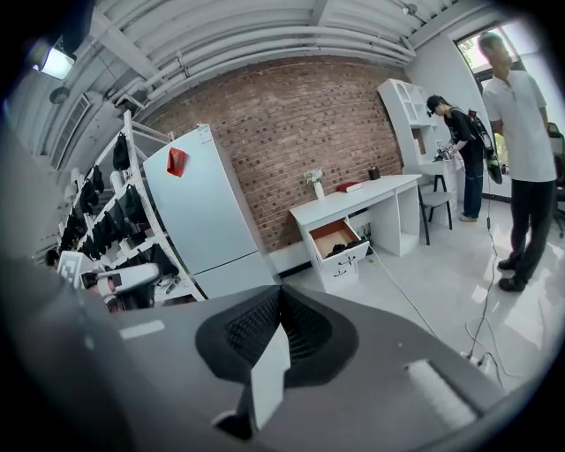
Operator: Estimate the true distance between the point at (x=315, y=118) and the point at (x=330, y=109). [mm]
Robot: 256 millimetres
Operator: Taking depth into account, what's the distance between the point at (x=345, y=116) and the point at (x=219, y=211) in mm?
Robot: 1744 millimetres
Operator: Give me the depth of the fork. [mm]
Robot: I can't find the fork in this picture.
Operator: what depth is the open drawer at
[mm]
Robot: 970 millimetres
